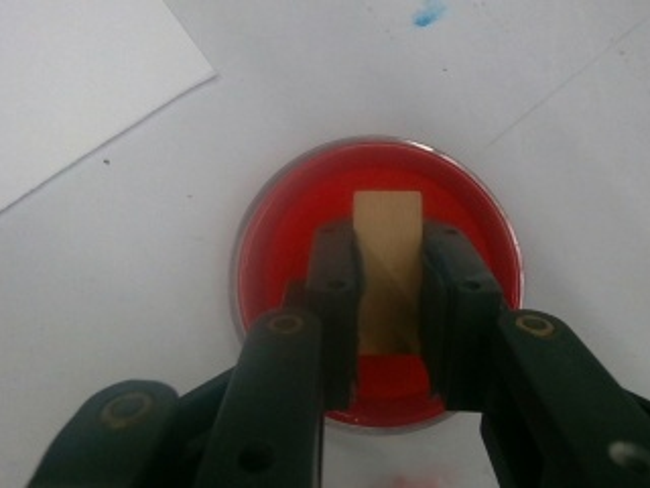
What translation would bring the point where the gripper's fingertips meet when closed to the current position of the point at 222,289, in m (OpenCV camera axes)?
(-0.044, 0.007, 0.017)

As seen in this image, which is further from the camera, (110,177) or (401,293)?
(110,177)

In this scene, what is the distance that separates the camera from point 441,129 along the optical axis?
0.14 meters

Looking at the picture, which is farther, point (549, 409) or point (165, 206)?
point (165, 206)

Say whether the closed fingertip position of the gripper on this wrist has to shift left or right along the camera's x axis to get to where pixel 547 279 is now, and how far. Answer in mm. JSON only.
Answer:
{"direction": "right", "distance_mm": 54}

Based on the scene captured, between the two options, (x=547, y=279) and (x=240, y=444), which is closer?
(x=240, y=444)

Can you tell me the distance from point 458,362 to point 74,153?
0.401ft

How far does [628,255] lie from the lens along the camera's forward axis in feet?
0.44

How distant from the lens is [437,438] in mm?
125

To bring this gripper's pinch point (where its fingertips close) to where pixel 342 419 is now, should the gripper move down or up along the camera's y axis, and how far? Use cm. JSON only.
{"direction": "down", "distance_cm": 3.8}

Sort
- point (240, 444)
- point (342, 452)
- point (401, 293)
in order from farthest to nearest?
point (342, 452) → point (401, 293) → point (240, 444)

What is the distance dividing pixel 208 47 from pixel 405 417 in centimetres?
12.3

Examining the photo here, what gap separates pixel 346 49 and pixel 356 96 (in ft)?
0.05

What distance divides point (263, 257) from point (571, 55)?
12.2 cm

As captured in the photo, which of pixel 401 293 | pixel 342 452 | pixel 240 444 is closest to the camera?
pixel 240 444

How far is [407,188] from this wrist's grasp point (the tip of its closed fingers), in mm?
26

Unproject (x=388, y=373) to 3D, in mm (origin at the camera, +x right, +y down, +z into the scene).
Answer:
(16, 32, 110)

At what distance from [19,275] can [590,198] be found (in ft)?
0.57

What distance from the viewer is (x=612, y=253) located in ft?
0.44

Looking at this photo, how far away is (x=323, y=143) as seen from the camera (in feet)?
0.45

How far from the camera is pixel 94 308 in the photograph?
0.13m

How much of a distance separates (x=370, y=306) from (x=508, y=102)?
9.0 centimetres

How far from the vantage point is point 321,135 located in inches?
5.36

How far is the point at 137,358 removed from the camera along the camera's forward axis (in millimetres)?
126

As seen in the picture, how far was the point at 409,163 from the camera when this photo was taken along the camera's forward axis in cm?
12.2

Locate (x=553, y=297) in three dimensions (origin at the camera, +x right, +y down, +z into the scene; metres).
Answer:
(0.070, 0.017, 0.132)

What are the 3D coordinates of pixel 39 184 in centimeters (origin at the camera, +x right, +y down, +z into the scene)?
(-8.2, -1.7, 13.2)
